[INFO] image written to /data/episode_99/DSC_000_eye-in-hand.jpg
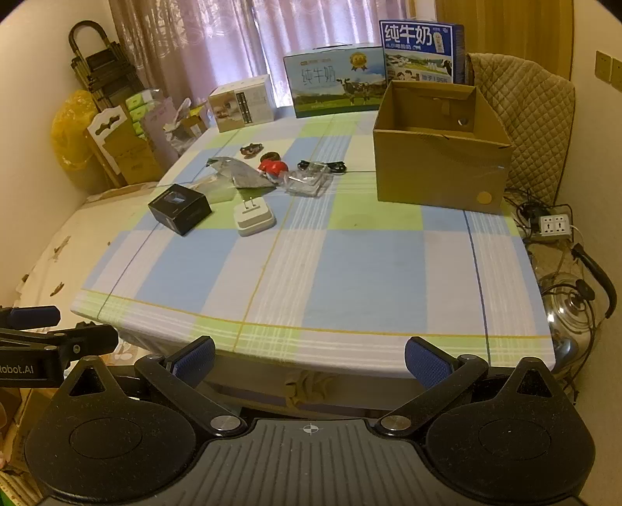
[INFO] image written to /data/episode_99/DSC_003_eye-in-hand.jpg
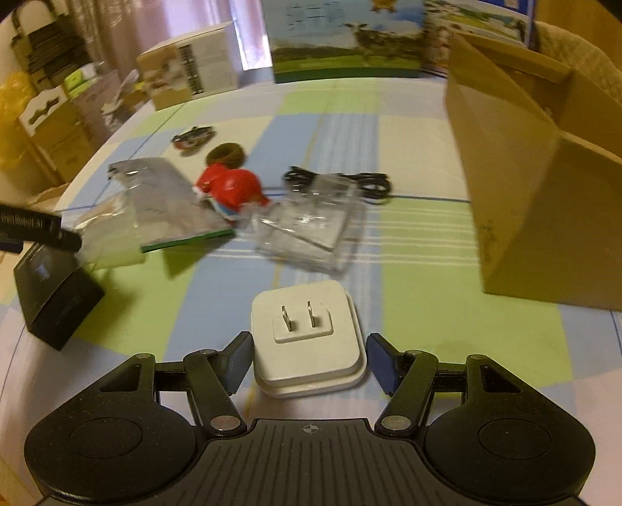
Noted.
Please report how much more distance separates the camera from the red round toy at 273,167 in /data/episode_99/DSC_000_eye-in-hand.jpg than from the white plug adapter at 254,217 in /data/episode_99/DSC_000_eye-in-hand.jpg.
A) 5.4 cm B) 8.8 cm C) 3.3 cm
B) 8.8 cm
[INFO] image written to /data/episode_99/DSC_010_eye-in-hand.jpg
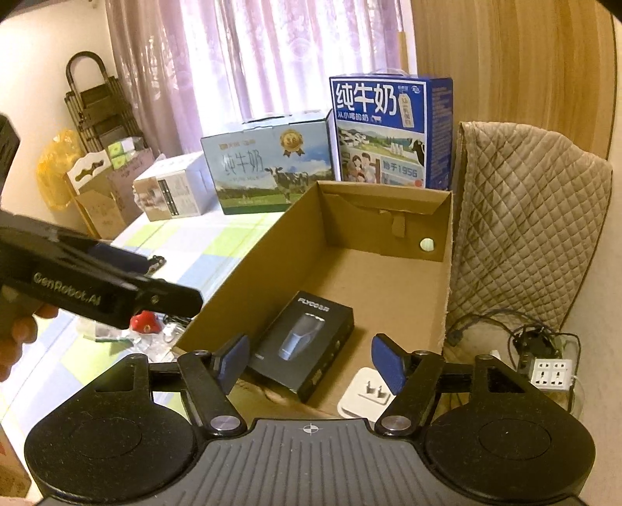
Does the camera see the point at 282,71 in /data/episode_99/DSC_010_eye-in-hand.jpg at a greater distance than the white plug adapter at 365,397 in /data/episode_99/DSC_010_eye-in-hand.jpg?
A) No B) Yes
B) Yes
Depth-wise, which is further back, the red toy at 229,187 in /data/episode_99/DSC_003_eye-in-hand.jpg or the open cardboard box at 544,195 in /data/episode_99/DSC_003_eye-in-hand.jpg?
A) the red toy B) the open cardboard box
A) the red toy
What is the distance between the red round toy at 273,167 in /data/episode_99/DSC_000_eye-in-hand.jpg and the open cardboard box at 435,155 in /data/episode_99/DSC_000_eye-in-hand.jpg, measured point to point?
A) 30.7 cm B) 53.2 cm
A) 30.7 cm
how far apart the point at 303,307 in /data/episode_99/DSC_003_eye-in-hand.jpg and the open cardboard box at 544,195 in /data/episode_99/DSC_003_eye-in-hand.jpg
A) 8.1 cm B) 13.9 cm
B) 13.9 cm
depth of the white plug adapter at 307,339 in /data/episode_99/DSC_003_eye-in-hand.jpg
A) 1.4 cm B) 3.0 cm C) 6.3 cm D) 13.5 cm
D) 13.5 cm
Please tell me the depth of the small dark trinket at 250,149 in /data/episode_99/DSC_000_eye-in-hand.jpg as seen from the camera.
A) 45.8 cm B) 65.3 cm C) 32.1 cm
B) 65.3 cm
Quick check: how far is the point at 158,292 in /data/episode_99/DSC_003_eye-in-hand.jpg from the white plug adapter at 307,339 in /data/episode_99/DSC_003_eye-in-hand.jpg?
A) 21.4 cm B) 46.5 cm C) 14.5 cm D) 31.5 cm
C) 14.5 cm
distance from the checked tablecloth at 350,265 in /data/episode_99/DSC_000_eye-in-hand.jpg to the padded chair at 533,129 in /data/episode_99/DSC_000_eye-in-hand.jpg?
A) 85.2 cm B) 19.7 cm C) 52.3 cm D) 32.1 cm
A) 85.2 cm
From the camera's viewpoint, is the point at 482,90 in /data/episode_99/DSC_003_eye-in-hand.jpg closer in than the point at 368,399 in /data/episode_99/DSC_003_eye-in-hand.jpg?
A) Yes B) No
B) No
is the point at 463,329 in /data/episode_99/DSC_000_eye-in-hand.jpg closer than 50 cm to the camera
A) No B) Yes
B) Yes
